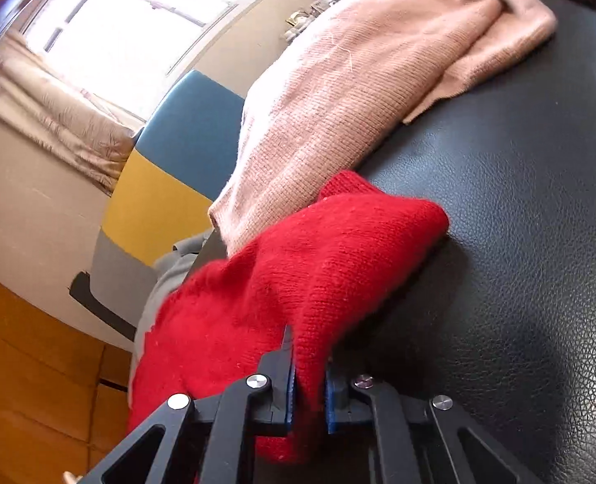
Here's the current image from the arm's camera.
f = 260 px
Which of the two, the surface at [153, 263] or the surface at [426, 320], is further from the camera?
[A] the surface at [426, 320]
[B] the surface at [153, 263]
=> B
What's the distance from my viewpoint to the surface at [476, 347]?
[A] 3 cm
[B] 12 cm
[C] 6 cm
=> C
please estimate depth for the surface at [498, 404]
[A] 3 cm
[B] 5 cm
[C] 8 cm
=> B
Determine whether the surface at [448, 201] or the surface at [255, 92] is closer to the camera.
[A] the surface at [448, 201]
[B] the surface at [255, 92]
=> A
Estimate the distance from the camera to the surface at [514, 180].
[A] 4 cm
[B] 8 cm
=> B
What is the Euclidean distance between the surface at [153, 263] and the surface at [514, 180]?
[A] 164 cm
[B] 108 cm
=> B
